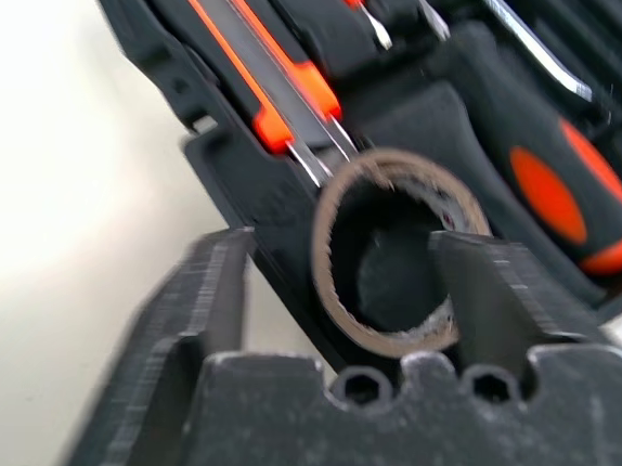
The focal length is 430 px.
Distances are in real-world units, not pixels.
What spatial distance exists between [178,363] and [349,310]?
0.213 feet

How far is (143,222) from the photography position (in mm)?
154

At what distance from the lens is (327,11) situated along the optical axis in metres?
0.147

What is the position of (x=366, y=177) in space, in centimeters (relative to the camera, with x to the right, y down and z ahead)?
(1.6, -1.6, 12.0)

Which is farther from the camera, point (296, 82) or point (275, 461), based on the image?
point (296, 82)

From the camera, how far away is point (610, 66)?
140 millimetres

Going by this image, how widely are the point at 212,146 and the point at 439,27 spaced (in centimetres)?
8.7

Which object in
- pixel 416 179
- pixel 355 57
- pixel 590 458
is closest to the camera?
pixel 590 458

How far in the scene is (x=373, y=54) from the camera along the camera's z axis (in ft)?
0.485

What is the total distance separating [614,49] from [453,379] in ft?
0.456

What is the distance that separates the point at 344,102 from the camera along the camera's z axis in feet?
0.491

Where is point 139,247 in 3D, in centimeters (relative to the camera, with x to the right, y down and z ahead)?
(-6.0, 0.5, 15.2)

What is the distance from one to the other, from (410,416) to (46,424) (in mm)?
134

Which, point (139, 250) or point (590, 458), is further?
point (139, 250)

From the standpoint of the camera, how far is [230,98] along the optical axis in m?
0.143

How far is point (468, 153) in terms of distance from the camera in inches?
5.10

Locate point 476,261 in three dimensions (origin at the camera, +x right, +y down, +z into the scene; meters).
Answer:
(0.034, 0.006, 0.088)

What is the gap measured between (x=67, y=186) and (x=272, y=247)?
0.088m

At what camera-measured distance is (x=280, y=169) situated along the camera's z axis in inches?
5.22

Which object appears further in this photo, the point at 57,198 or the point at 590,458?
the point at 57,198

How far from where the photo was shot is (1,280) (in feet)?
0.497

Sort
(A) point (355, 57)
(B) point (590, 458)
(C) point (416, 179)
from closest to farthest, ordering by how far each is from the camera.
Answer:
(B) point (590, 458), (C) point (416, 179), (A) point (355, 57)

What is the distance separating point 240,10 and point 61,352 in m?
0.130
